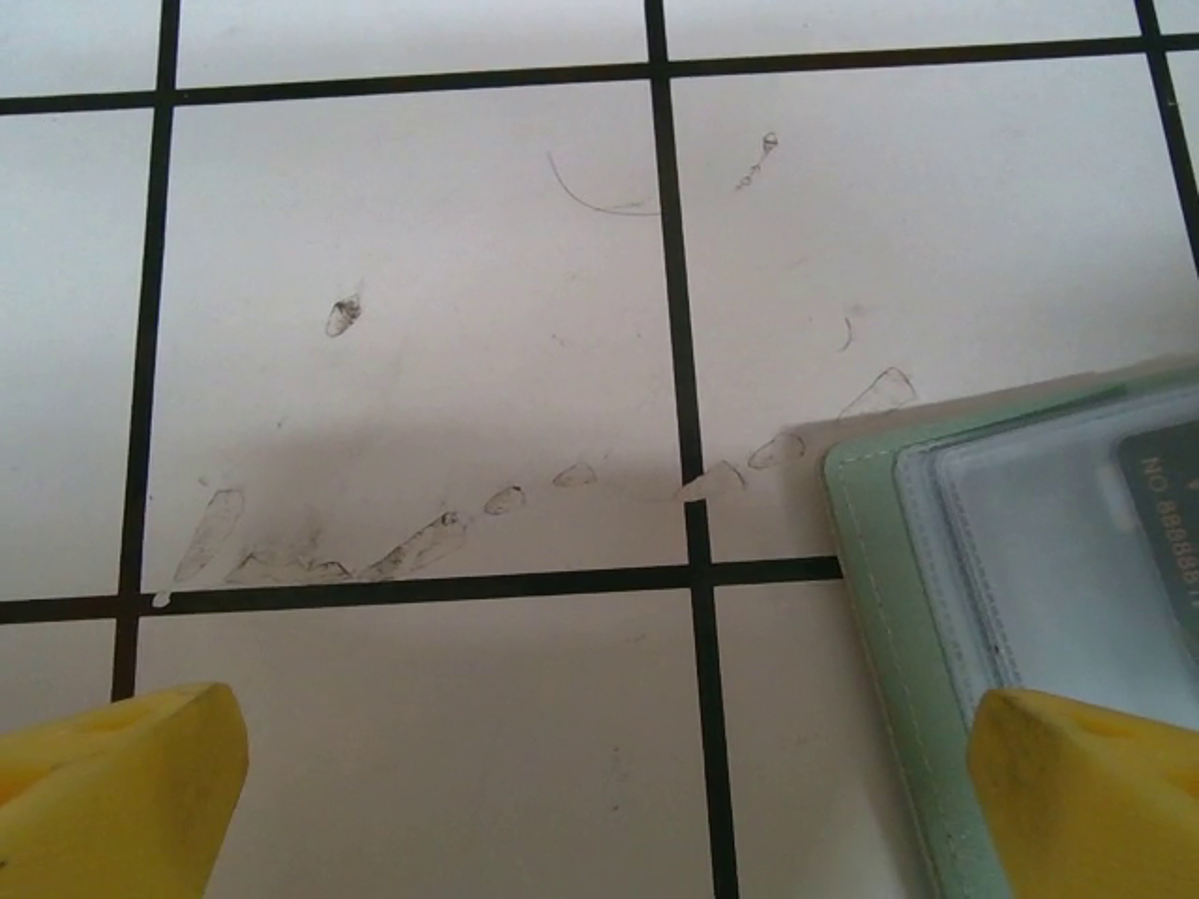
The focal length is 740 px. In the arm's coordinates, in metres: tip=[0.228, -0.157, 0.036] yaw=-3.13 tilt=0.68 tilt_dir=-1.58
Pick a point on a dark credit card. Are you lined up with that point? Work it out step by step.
Dark credit card: at (1158, 459)
Going straight down, the gripper lands at: (601, 698)
Error right in the image ≈ 0.099 m
Error up in the image ≈ 0.040 m
Image right, in the arm's axes = (cos(yaw), sin(yaw)) = (cos(-3.13), sin(-3.13)) = (-1.000, -0.012)
Image up, in the arm's axes = (-sin(yaw), cos(yaw)) = (0.012, -1.000)
Move = error right × image right + error up × image up = 0.099 × (-1.000, -0.012) + 0.040 × (0.012, -1.000) = (-0.099, -0.041) m
Goal = tip + move = (0.228, -0.157) + (-0.099, -0.041) = (0.129, -0.198) m
Distance to move = √((-0.099)² + (-0.041)²) = 0.107 m
Lined up (within 0.02 m)? 0.107 ≥ 0.02, so no
